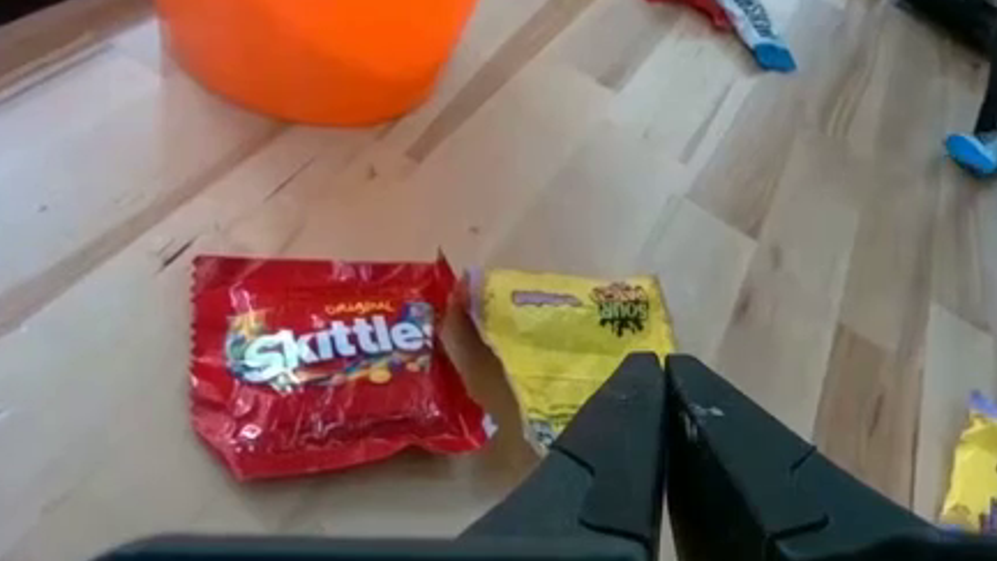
the yellow packet located at (x=561, y=324)/the red candy packet located at (x=326, y=384) farther from lens	the yellow packet
the red candy packet located at (x=326, y=384) width estimate	0.071 metres
